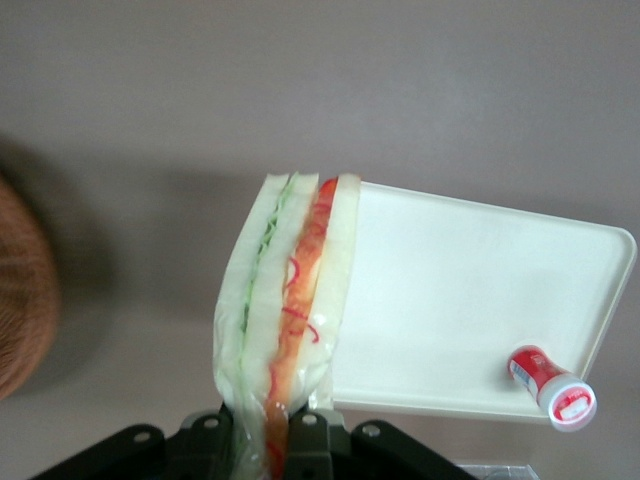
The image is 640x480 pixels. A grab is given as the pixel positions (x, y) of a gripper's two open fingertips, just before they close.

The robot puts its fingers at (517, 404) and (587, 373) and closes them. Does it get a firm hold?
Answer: Yes

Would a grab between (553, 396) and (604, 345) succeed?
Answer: No

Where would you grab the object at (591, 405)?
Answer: [[528, 414], [579, 366]]

